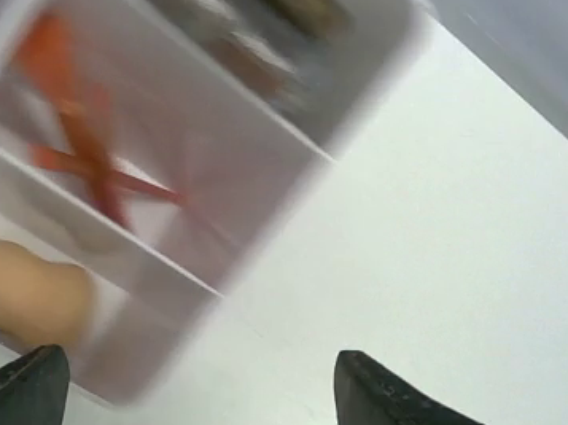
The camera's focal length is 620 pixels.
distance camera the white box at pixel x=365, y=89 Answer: 0.190 m
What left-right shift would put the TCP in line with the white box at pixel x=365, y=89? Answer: 0.048 m to the right
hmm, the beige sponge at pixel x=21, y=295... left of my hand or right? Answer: left
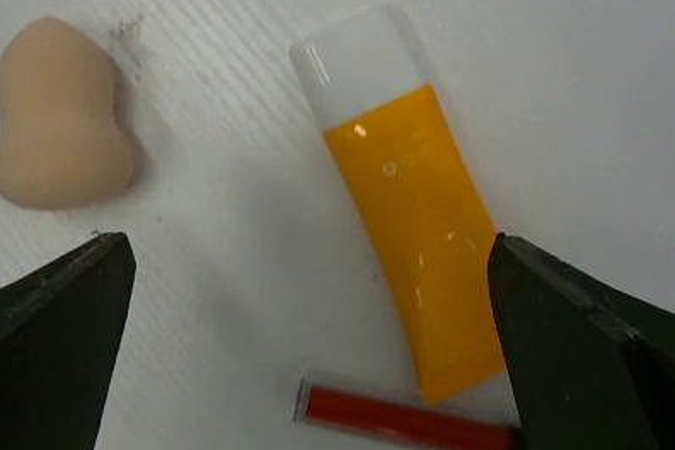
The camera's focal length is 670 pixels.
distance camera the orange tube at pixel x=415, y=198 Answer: 0.192 m
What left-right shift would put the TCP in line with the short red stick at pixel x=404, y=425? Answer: 0.030 m to the right
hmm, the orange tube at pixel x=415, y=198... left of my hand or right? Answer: right
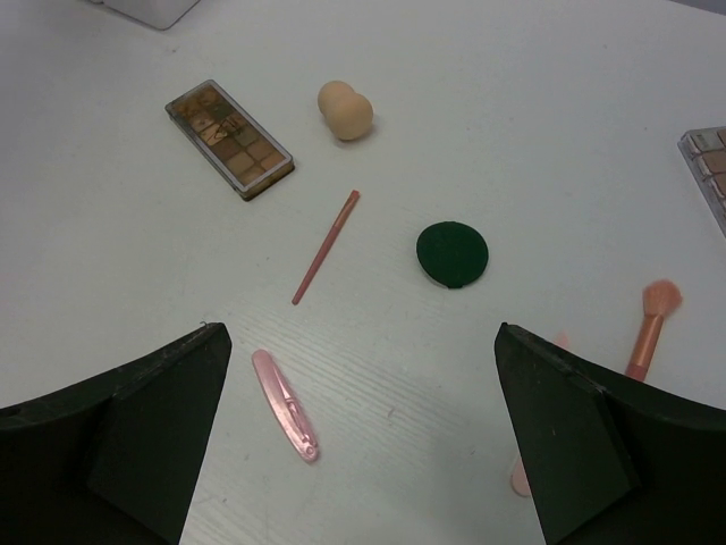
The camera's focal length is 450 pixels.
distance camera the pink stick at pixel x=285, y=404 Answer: 0.284 m
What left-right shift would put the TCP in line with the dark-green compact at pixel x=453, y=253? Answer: 0.066 m to the right
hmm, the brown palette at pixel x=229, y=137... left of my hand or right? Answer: left
